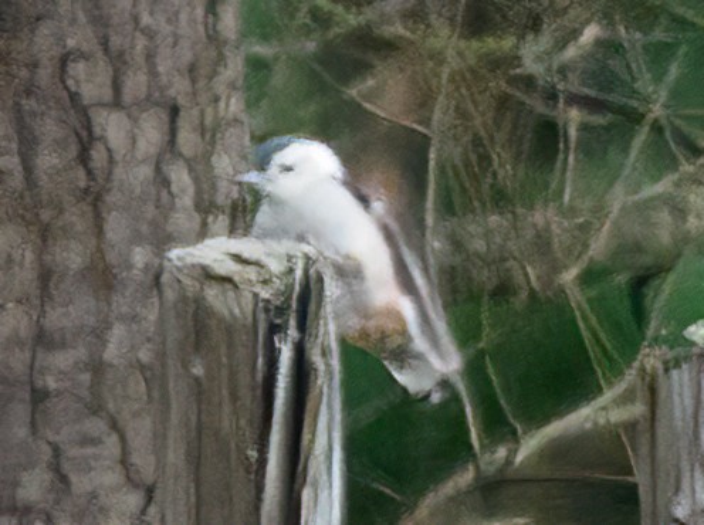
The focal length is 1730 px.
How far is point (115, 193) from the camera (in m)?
0.682
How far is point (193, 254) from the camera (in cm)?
69.0
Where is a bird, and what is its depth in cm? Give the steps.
Pixel: (356, 253)
Endpoints: (268, 142), (439, 383)
Size in the image = √((439 - 268)² + (383 - 142)²) = 296 px
Actual size ≈ 12.3 cm
Distance from the camera = focal length × actual size / size in the image = 1730 × 12.3 / 296 = 71.9 cm
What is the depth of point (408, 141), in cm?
72.1
